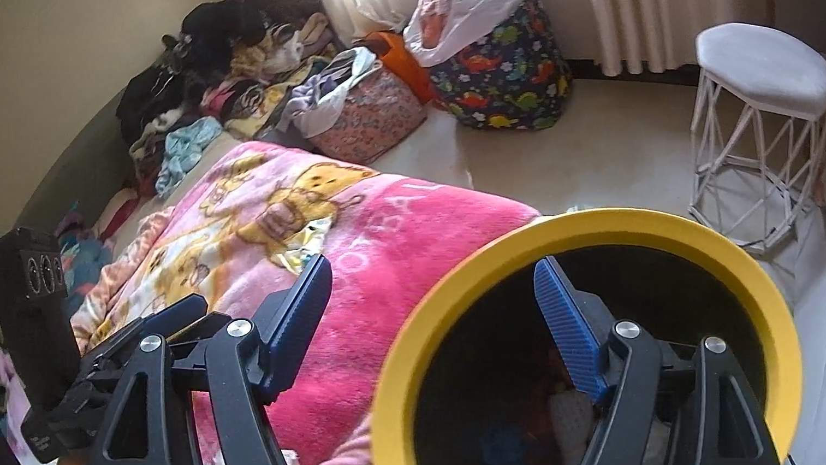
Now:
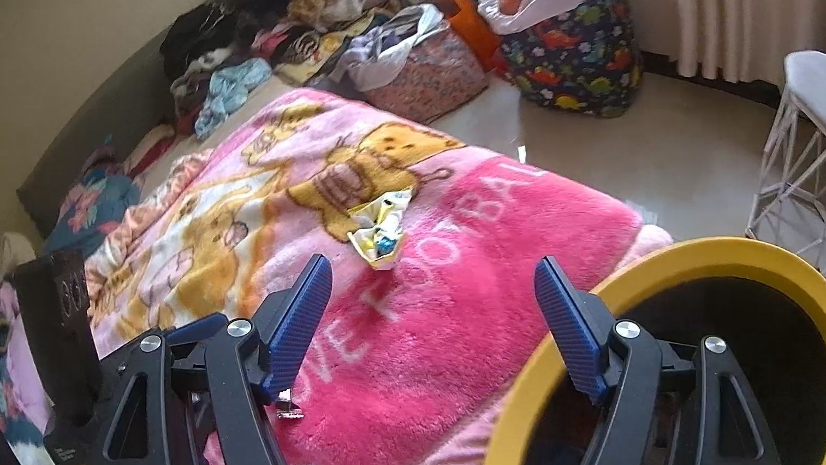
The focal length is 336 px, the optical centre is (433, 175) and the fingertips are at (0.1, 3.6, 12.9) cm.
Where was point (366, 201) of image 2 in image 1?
[297, 231]
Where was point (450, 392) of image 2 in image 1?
[366, 371]
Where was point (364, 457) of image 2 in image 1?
[305, 434]
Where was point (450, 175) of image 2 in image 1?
[362, 200]
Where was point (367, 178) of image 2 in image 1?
[298, 212]
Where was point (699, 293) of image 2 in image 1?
[591, 267]
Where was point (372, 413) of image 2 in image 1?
[307, 395]
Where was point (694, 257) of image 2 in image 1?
[568, 228]
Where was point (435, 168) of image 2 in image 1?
[351, 196]
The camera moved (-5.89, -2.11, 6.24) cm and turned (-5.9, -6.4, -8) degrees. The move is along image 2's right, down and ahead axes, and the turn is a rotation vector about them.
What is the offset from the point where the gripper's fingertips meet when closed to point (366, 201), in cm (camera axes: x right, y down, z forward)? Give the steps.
Same point in image 1: (297, 231)
Lens distortion: too large to triangulate
Depth by eye ≈ 37.2 cm
Right of the camera ≈ -7.6 cm
Down from the camera ≈ 2.9 cm
From the fingertips = (right, down, depth) − fingertips = (-7.6, 2.9, 37.2) − (0.1, 3.6, 12.9) = (-7.7, -0.7, 24.3) cm
Between the fingers? no
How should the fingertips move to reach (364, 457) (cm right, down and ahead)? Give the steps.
Same point in image 1: (305, 434)
Lens distortion: too large to triangulate
Depth by eye ≈ 16.5 cm
Right of the camera ≈ -4.7 cm
Down from the camera ≈ 19.3 cm
From the fingertips = (right, down, depth) − fingertips = (-4.7, 19.3, 16.5) − (0.1, 3.6, 12.9) = (-4.8, 15.7, 3.6) cm
Between the fingers? no
